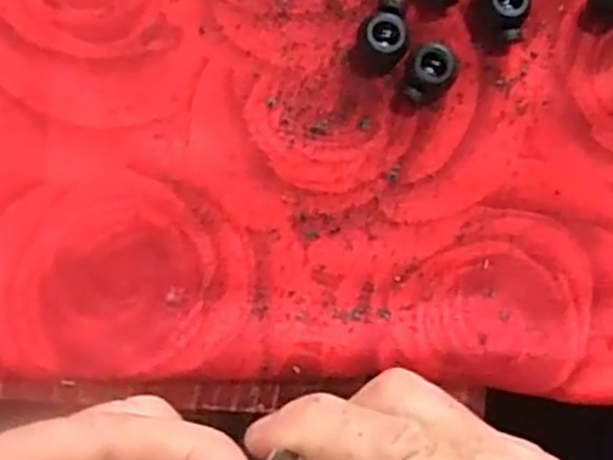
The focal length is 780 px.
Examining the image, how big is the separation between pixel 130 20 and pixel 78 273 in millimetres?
74

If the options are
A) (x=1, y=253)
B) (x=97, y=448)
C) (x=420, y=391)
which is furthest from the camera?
(x=1, y=253)

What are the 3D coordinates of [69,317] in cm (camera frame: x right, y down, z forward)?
(-6.6, 2.4, 22.9)

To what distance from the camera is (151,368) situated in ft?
0.755

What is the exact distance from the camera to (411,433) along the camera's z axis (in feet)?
0.596

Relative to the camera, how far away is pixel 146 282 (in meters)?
0.233

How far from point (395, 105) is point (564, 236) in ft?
0.218

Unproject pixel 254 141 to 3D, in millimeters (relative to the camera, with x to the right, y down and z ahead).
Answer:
(-15, -26, 235)

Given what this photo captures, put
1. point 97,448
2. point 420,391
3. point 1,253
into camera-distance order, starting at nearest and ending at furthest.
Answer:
point 97,448 < point 420,391 < point 1,253

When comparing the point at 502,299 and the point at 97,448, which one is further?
the point at 502,299

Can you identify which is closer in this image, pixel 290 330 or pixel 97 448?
pixel 97 448

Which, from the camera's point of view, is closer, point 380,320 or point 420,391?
point 420,391

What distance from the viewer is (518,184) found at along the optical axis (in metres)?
0.236

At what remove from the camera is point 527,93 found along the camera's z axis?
23.6 cm

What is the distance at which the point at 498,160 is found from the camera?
0.235 m

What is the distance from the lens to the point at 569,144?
23.5cm

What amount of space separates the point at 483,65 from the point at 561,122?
3.0cm

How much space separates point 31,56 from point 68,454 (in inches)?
4.48

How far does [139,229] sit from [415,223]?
8.0 cm

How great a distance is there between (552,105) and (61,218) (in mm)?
148

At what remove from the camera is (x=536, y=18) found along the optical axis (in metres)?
0.239

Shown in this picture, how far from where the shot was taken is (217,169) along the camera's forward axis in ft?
0.767

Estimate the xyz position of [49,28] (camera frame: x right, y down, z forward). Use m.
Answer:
(-0.072, -0.057, 0.230)
